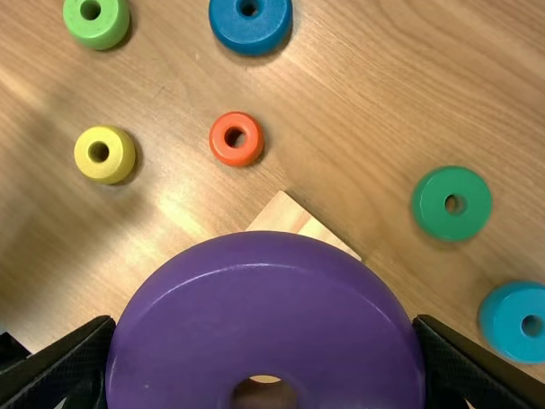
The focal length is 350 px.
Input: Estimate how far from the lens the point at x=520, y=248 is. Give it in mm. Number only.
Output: 283
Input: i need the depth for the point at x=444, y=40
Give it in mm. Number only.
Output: 284
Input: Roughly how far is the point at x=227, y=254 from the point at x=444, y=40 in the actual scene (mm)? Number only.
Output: 293
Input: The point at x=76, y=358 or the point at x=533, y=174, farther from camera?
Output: point at x=533, y=174
